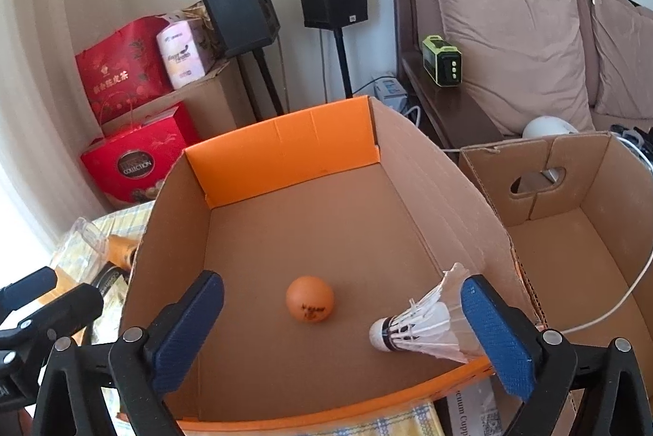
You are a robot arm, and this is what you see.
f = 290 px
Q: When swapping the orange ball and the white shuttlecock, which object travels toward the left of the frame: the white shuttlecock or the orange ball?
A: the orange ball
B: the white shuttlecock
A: B
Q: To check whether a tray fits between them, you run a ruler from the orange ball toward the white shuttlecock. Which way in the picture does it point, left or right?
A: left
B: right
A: B
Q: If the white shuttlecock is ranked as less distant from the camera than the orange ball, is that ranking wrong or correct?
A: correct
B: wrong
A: A
